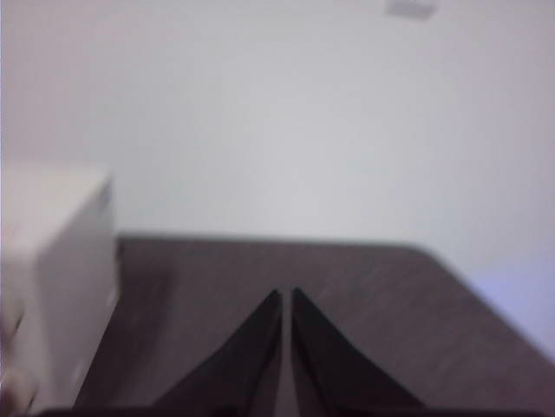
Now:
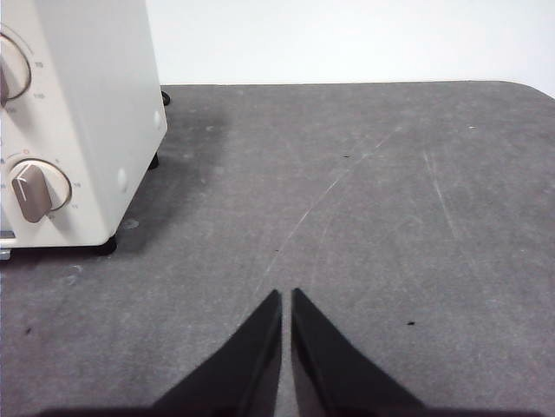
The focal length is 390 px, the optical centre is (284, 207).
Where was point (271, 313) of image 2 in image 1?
on the gripper
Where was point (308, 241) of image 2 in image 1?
out of view
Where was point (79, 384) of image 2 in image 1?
out of view
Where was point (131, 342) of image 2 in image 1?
out of view
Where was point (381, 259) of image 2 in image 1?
out of view
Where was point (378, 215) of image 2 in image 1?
hidden
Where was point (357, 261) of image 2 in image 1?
out of view
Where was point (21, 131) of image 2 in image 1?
[1, 359]
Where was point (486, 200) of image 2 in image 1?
hidden
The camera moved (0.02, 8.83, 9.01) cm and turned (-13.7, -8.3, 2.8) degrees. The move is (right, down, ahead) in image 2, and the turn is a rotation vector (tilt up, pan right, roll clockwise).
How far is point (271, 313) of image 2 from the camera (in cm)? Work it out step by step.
In image 1: it moves with the camera, so can't triangulate
Depth by eye ≈ 10.2 cm
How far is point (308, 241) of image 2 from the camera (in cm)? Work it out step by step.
In image 1: out of view, so can't triangulate
Depth by eye ≈ 32.2 cm
